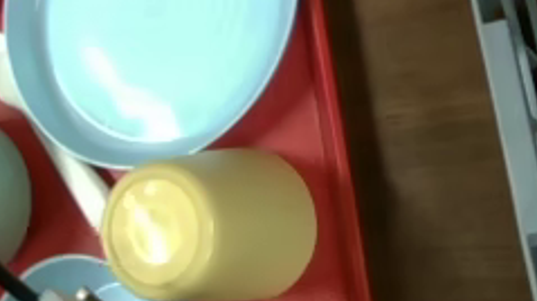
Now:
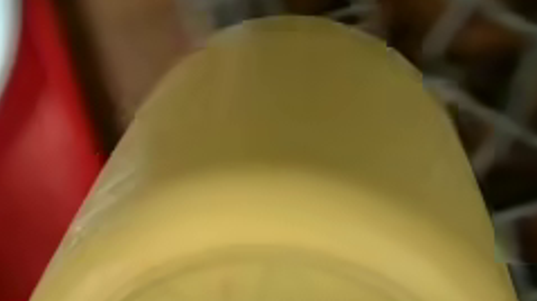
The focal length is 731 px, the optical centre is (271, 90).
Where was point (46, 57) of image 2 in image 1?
[316, 52]
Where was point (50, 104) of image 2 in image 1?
[310, 89]
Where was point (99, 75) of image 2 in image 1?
[358, 67]
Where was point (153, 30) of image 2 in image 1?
[413, 29]
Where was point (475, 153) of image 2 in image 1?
out of view
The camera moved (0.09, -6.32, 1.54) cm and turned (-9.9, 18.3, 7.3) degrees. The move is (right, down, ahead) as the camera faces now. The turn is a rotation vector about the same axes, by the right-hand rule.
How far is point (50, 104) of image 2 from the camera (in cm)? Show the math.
Match in image 1: (310, 89)
Lens distortion: small
Without the rotation = (310, 89) rotated by (9.9, -18.3, -7.3) degrees = (62, -31)
Shift in y = -31 - 104 = -135 px
Pixels from centre = -31 - 90 = -121 px
Depth = (focal length · move down - pixels from centre · move ahead) / shift = (731 · (-6.32) - (-121) · 1.54) / (-135) = (-4619.92 - (-186.34)) / (-135) = -4433.58 / (-135) = 32.8 cm
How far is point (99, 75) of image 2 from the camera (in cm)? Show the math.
Match in image 1: (358, 67)
Lens distortion: small
Without the rotation = (358, 67) rotated by (9.9, -18.3, -7.3) degrees = (109, -59)
Shift in y = -59 - 75 = -134 px
Pixels from centre = -59 - 90 = -149 px
Depth = (focal length · move down - pixels from centre · move ahead) / shift = (731 · (-6.32) - (-149) · 1.54) / (-134) = (-4619.92 - (-229.46)) / (-134) = -4390.46 / (-134) = 32.8 cm
